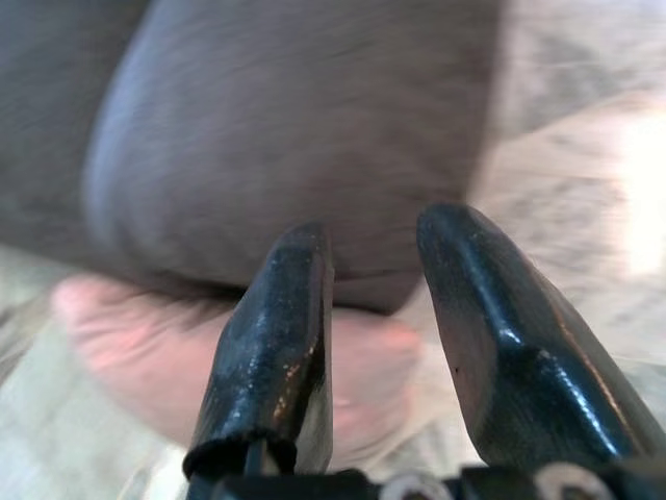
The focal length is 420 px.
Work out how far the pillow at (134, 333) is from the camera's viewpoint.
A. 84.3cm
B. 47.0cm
B. 47.0cm
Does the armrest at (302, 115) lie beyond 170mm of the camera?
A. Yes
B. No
A. Yes
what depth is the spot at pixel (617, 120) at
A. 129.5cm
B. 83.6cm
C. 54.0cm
B. 83.6cm
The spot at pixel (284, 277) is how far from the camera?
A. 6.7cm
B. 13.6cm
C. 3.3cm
A. 6.7cm
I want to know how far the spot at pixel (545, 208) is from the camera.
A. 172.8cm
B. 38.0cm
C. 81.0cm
C. 81.0cm
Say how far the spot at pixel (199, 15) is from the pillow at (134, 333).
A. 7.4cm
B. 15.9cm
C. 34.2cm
C. 34.2cm
